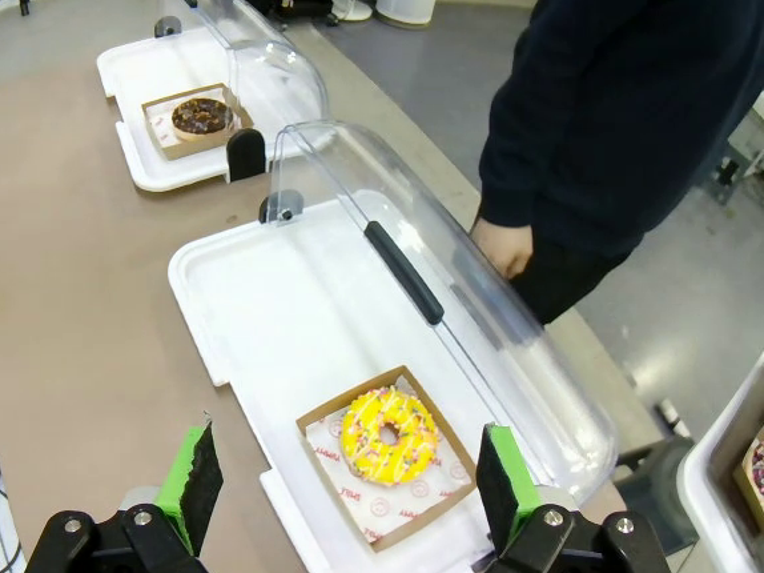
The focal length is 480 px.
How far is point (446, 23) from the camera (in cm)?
315.0
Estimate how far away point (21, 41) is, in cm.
230.4
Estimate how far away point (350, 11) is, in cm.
280.1
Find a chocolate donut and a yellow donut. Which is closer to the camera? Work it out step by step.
Chocolate donut: pixel (200, 116), depth ≈ 67.0 cm
Yellow donut: pixel (381, 463), depth ≈ 42.6 cm
Depths: 42.6 < 67.0
Answer: yellow donut
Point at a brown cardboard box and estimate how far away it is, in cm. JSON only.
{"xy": [389, 379], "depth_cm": 47.7}
